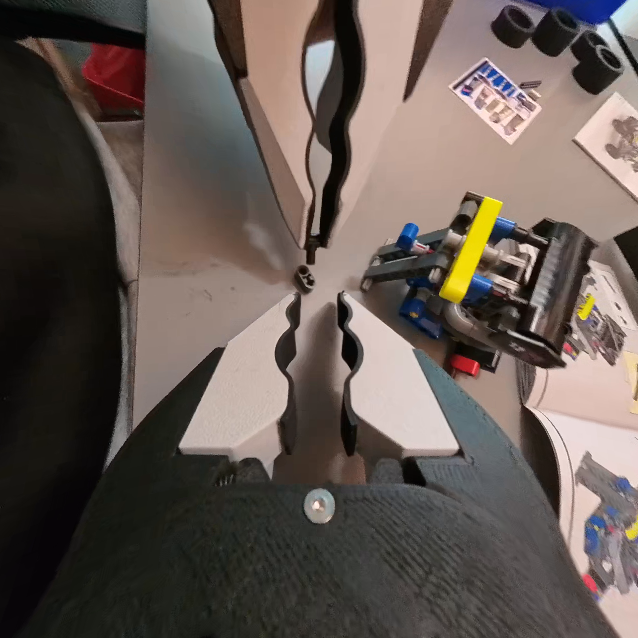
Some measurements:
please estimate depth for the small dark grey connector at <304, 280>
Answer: The depth is 6.0 inches.
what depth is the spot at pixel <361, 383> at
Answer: 3.1 inches, roughly.
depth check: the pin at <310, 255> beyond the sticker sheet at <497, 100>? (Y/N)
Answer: N
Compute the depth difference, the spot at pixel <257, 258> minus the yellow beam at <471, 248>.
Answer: Approximately 1.6 inches.
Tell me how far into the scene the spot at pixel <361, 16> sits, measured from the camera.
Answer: Estimated at 3.5 inches.
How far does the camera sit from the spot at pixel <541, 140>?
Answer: Maybe 10.3 inches.
